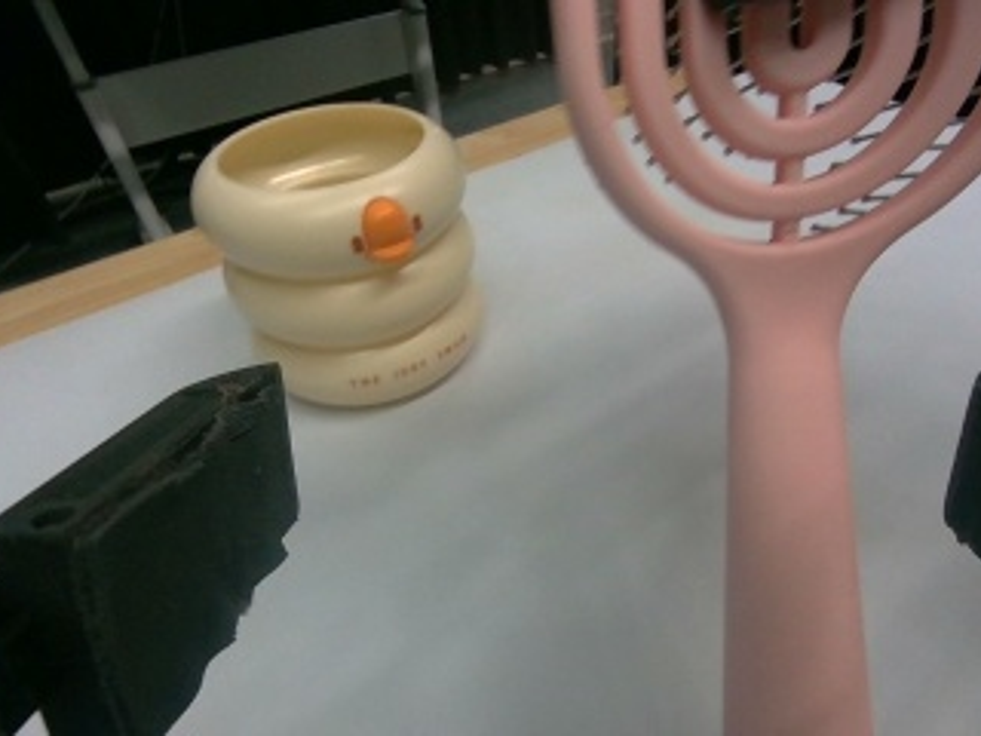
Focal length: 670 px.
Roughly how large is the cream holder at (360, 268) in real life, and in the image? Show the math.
Physical size ≈ 12.8 cm
Edge pixels: (317, 110), (359, 404)
Apparent size = √((359 − 317)² + (404 − 110)²) = 297 px
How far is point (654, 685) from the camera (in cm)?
19.6
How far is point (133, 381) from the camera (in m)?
0.30
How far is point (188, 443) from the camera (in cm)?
6.8
